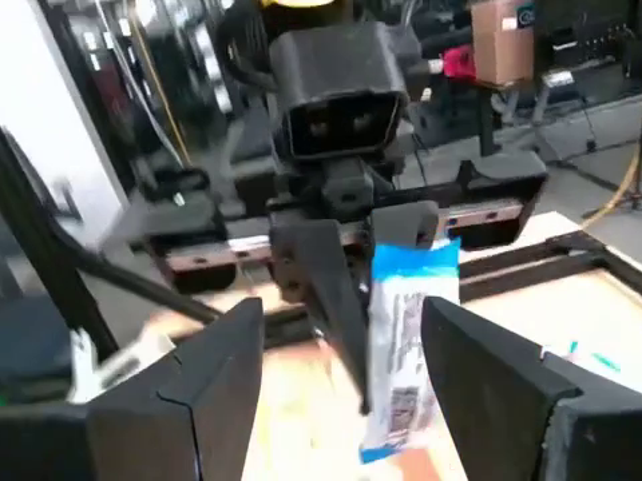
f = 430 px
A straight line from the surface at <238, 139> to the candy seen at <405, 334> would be 1095 millimeters long.
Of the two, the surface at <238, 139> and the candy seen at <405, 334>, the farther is the surface at <238, 139>.
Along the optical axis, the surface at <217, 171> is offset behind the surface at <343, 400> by 700 millimeters.
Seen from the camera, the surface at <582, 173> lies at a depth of 2774 millimeters.
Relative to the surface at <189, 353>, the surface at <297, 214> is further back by 122 millimeters.
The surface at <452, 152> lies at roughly 3514 millimeters from the camera.
